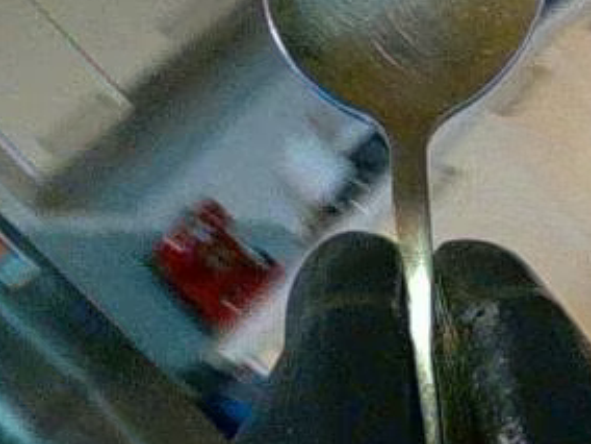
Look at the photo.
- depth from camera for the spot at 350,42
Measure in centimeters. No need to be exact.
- 11cm
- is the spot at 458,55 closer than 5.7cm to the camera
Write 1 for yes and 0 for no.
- 0
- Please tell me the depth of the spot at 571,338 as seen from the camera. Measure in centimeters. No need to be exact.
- 7cm
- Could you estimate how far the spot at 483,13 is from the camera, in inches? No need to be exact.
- 4in
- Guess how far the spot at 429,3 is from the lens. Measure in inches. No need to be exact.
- 4in
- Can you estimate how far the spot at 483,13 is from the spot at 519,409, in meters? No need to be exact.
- 0.06m
